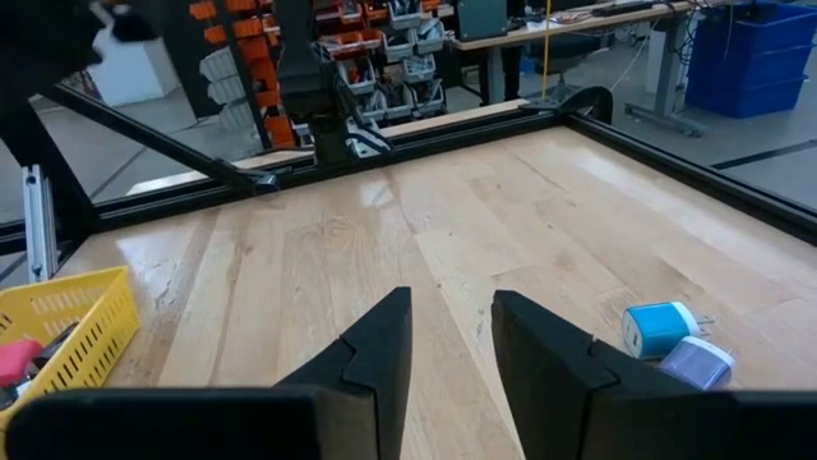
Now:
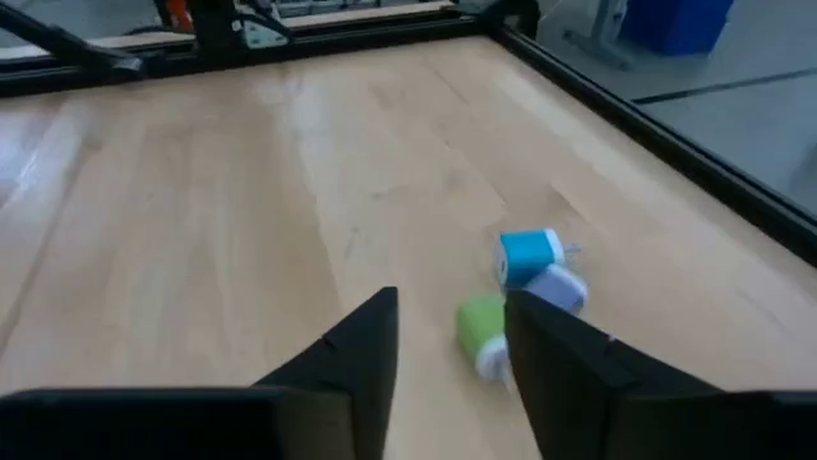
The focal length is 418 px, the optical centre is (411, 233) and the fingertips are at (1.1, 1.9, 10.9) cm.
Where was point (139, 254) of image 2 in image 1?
[298, 339]
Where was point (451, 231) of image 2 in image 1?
[573, 309]
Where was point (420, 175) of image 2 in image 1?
[532, 258]
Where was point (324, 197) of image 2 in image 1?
[448, 282]
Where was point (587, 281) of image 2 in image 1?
[729, 351]
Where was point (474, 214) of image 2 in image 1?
[592, 291]
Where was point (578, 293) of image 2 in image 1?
[722, 364]
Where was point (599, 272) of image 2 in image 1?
[738, 342]
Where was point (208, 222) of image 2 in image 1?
[349, 311]
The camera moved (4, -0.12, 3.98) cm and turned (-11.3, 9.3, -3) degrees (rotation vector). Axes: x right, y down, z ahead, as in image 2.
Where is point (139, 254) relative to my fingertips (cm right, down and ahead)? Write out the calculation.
Match in image 1: (298, 339)
Lens distortion: small
Corrected for the turn = (298, 339) rotated by (11.3, -9.3, 3) degrees = (222, 250)
Parallax in x = 222 − 139 = 83 px
Pixels from centre = 222 − 411 = -189 px
Depth = (focal length × move right − pixels from centre × move ahead) ÷ parallax = (418 × 4 − (-189) × 3.98) ÷ 83 = (1672 − (-752.22)) ÷ 83 = 2424.22 ÷ 83 = 29.2 cm
Right of the camera ≈ -19.2 cm
Down from the camera ≈ 1.5 cm
Offset = (right, down, depth) − fingertips = (-19.2, 1.5, 29.2) − (1.1, 1.9, 10.9) = (-20.3, -0.4, 18.3) cm
Would closing now pinch that exact spot? no
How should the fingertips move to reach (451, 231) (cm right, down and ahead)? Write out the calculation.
Match in image 1: (573, 309)
Lens distortion: small
Corrected for the turn = (573, 309) rotated by (11.3, -9.3, 3) degrees = (495, 230)
Parallax in x = 495 − 451 = 44 px
Pixels from centre = 495 − 411 = 84 px
Depth = (focal length × move right − pixels from centre × move ahead) ÷ parallax = (418 × 4 − 84 × 3.98) ÷ 44 = (1672 − 334.32) ÷ 44 = 1337.68 ÷ 44 = 30.4 cm
Right of the camera = (x − centre x) × depth ÷ focal length = (451 − 411) × 30.4 ÷ 418 = 2.9 cm
Down from the camera = (y − centre y) × depth ÷ focal length = (231 − 233) × 30.4 ÷ 418 = -0.1 cm
Offset = (right, down, depth) − fingertips = (2.9, -0.1, 30.4) − (1.1, 1.9, 10.9) = (1.8, -2.0, 19.5) cm
Would closing now pinch that exact spot? no
